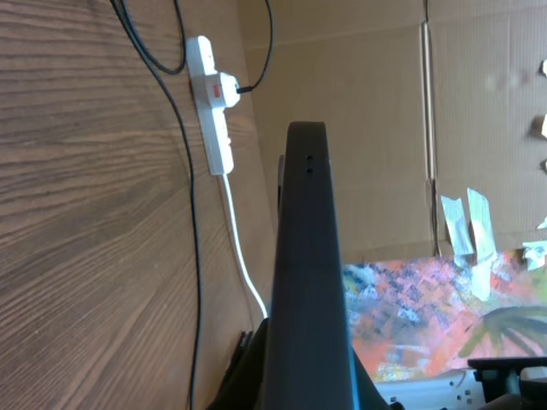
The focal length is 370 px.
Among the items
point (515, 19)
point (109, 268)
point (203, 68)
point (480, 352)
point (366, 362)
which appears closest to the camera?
point (366, 362)

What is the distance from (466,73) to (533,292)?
2.098ft

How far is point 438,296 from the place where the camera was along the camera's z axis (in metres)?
1.024

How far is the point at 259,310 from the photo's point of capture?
78.2 cm

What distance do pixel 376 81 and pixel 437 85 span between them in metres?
0.148

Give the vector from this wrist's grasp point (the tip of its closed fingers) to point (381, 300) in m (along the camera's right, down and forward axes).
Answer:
(0.306, 0.243, 0.956)

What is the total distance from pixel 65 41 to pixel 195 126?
24.9 cm

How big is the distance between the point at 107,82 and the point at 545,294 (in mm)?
1171

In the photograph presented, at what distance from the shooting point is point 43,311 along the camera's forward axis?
25.9cm

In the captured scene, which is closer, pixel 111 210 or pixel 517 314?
pixel 111 210

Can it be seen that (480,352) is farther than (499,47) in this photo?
Yes

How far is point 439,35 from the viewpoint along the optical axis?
848mm

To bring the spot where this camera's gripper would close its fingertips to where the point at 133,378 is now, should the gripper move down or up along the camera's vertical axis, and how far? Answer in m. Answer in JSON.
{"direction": "down", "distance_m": 0.124}

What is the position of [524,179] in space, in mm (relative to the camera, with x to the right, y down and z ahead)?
(649, -66, 897)

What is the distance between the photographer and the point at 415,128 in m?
0.906

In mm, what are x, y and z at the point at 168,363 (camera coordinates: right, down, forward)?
(-112, 170, 405)

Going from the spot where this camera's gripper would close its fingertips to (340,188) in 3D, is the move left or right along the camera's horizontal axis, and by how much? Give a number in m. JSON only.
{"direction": "right", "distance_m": 0.171}

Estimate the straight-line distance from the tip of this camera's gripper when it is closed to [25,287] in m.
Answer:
0.225

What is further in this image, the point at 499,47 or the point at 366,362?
the point at 499,47

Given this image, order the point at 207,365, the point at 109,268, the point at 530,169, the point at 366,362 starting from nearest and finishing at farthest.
the point at 366,362, the point at 109,268, the point at 207,365, the point at 530,169

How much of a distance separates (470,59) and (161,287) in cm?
85.8

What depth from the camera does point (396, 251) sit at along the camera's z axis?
0.998 metres

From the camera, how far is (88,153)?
0.319 m

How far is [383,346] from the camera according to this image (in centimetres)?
109.6

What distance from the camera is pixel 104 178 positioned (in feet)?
1.105

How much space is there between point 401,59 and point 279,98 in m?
0.314

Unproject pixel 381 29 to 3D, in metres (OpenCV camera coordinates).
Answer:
(0.259, -0.423, 0.866)
